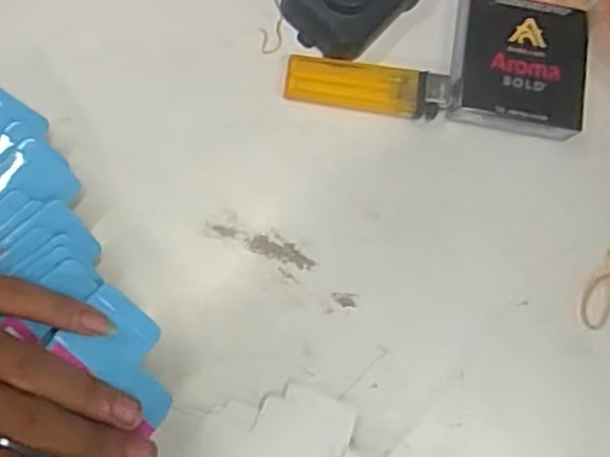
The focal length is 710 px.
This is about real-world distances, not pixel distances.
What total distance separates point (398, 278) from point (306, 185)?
0.206 feet

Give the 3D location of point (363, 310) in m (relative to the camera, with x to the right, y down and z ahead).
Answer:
(0.027, 0.039, 0.349)

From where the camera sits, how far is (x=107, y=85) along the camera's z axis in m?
0.347

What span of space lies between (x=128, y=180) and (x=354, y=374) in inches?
5.56

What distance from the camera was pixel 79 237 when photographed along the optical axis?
0.302m

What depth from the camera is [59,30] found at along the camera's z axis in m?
0.347

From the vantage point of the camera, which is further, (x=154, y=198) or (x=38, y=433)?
(x=154, y=198)

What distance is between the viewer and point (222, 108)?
0.355m

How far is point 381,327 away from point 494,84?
0.131m

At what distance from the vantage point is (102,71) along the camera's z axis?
34.8 centimetres

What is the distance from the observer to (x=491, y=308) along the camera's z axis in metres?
0.360

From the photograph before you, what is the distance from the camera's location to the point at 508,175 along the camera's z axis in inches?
14.55

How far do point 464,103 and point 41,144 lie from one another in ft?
0.671

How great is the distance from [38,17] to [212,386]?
20.5cm

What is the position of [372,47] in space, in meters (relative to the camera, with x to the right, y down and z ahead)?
(0.034, -0.094, 0.373)

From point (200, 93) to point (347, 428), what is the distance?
17.6 centimetres

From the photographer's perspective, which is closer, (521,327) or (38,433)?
(38,433)

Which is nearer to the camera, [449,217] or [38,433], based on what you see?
[38,433]

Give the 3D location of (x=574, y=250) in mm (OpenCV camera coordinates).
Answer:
(129, 10, 369)

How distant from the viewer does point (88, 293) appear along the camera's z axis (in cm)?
29.7

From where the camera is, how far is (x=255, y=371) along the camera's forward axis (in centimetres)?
33.5
